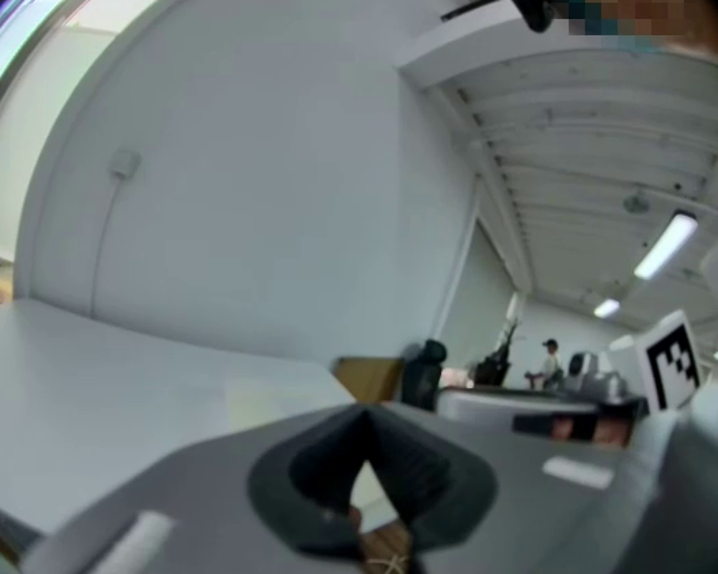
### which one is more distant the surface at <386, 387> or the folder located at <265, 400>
the surface at <386, 387>

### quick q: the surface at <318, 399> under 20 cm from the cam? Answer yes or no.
no

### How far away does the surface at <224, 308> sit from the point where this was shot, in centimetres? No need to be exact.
65 cm

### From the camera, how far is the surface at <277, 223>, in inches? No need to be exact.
28 in

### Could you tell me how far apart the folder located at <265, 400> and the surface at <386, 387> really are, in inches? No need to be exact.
44 in

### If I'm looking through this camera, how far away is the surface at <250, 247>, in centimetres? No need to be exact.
67 cm

